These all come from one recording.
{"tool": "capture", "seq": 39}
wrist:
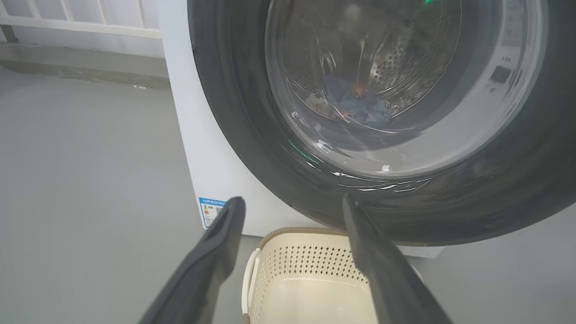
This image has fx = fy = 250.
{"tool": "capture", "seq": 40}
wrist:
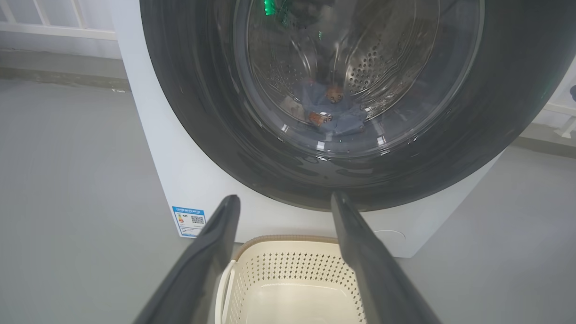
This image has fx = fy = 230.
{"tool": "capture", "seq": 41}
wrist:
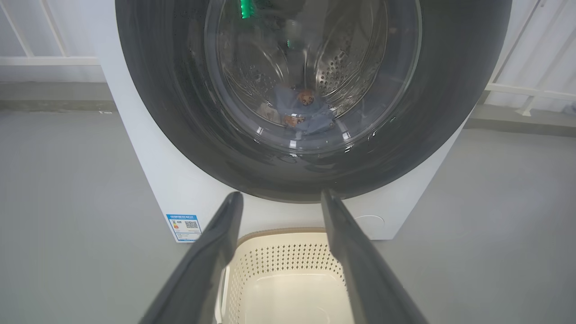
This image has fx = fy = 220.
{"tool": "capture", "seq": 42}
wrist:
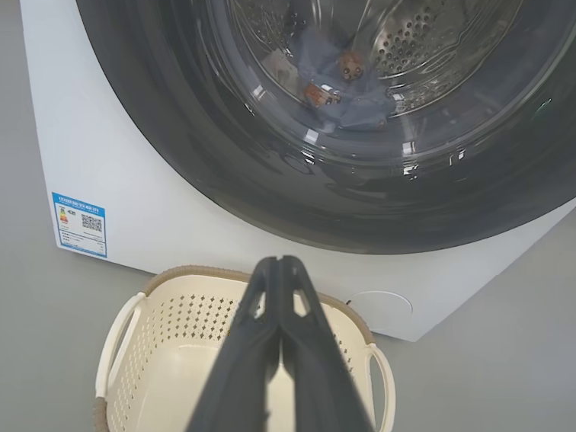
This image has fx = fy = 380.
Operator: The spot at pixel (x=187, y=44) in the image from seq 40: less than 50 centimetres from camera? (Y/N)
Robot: Y
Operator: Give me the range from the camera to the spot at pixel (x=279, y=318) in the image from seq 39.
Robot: 47.1 centimetres
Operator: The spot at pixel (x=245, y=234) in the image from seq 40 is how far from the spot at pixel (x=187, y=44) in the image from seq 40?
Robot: 36.1 centimetres
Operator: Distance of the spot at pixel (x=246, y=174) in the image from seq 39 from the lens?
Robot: 43.1 centimetres
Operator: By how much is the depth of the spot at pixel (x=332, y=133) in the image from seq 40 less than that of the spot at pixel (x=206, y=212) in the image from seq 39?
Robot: 14.4 centimetres
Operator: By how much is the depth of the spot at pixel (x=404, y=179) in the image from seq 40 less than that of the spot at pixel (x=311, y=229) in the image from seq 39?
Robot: 12.5 centimetres
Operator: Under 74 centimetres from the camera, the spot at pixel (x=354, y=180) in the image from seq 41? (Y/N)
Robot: Y
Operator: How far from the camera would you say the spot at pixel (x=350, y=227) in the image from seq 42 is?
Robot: 36.5 centimetres
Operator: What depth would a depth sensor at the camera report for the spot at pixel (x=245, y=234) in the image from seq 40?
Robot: 47.2 centimetres
